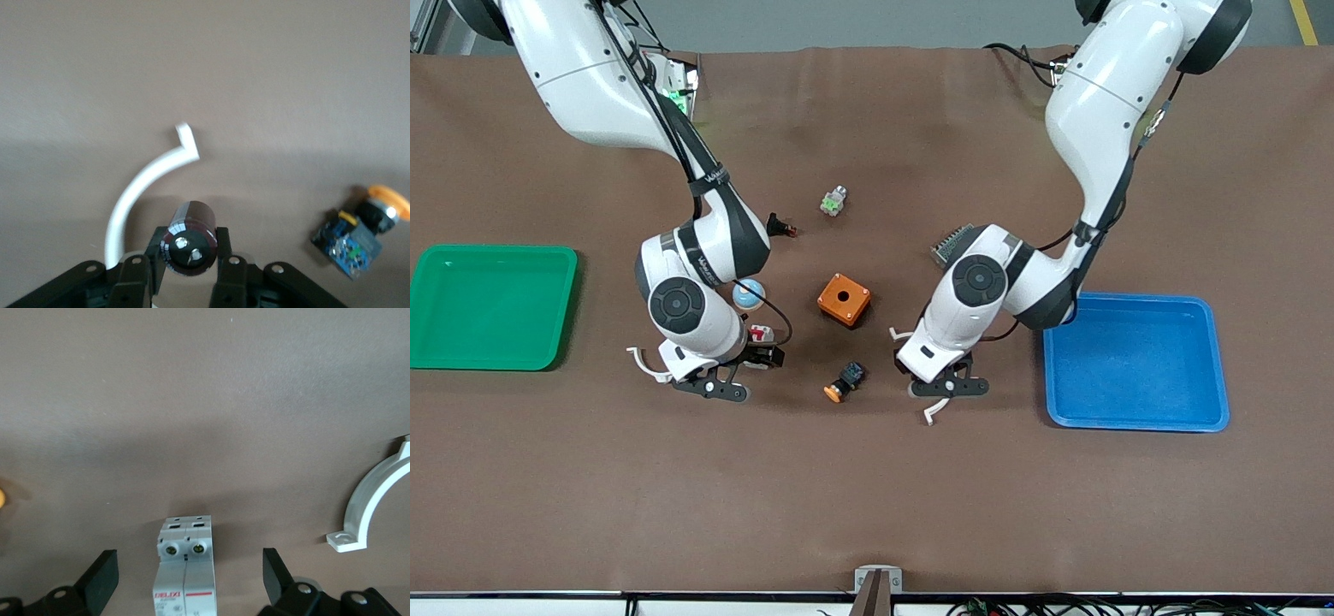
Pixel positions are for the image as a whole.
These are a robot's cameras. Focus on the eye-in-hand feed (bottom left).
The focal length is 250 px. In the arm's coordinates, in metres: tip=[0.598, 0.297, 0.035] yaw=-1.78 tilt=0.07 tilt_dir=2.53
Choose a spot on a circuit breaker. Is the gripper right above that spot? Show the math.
Circuit breaker: pixel (184, 573)
Spot straight below the gripper: (190, 553)
Error right in the image ≈ -0.002 m
Error up in the image ≈ -0.008 m
Image right, in the arm's axes = (cos(yaw), sin(yaw)) = (cos(-1.78), sin(-1.78)) = (-0.208, -0.978)
Image up, in the arm's axes = (-sin(yaw), cos(yaw)) = (0.978, -0.208)
Move = error right × image right + error up × image up = -0.002 × (-0.208, -0.978) + (-0.008) × (0.978, -0.208) = (-0.007, 0.004) m
New position = tip + move = (0.598, 0.297) + (-0.007, 0.004) = (0.591, 0.301) m
Distance to move = √((-0.007)² + 0.004²) = 0.008 m
Lined up (within 0.02 m)? 0.008 < 0.02, so yes
